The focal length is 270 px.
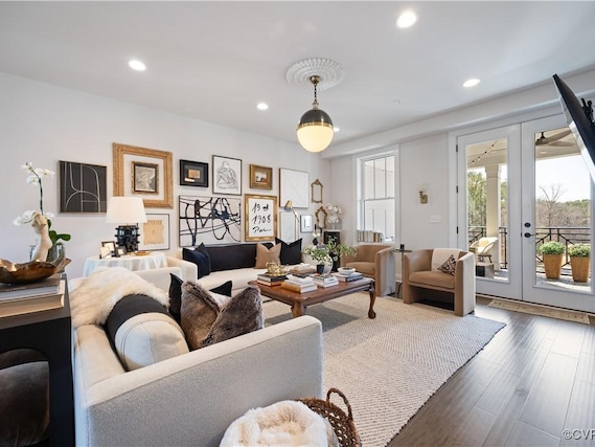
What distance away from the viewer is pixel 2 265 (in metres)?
1.01

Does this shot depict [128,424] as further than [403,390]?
No

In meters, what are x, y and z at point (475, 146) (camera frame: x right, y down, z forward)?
(2.66, -1.16, 4.10)

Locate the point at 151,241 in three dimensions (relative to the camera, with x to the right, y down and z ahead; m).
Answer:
(-1.97, 0.24, 3.60)

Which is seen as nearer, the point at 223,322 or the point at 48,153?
the point at 223,322

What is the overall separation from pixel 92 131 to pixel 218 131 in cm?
166

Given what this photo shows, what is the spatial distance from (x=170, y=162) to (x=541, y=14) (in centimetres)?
408

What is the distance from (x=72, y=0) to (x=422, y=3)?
2.44 metres

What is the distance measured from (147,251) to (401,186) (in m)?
4.19

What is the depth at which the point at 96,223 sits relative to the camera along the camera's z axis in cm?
322

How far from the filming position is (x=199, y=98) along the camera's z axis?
3366 mm

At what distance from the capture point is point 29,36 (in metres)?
2.18

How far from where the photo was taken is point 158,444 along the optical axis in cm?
77

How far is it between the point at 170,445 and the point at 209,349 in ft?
0.89

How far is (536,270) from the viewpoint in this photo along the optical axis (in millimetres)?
3552

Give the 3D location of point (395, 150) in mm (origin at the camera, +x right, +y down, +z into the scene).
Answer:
(1808, -1352, 5006)

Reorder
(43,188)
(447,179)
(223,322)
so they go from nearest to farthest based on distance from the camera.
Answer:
(223,322) → (43,188) → (447,179)

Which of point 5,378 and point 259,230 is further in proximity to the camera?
point 259,230

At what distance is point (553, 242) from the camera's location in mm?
3450

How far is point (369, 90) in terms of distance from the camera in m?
3.25

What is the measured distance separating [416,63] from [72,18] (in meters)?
2.96

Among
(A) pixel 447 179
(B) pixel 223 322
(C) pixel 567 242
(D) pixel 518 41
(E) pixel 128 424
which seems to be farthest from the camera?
(A) pixel 447 179

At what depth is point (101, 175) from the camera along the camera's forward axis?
10.6 feet
